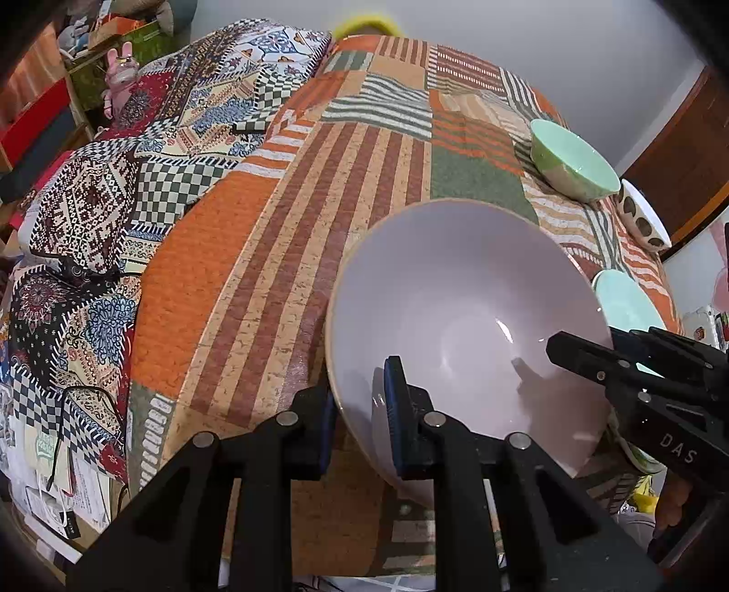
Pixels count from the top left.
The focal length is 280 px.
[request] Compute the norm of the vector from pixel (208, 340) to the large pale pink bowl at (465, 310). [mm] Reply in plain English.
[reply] Straight-line distance, pixel (208, 340) to the large pale pink bowl at (465, 310): 151 mm.
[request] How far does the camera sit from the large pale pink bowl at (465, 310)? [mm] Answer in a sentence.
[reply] The camera sees the large pale pink bowl at (465, 310) at a depth of 160 mm.
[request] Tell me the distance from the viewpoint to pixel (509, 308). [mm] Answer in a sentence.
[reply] The estimated depth of pixel (509, 308) from the camera is 159 mm.
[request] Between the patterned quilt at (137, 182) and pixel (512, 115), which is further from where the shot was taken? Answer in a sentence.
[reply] Of pixel (512, 115) and the patterned quilt at (137, 182), the camera is farther from pixel (512, 115).
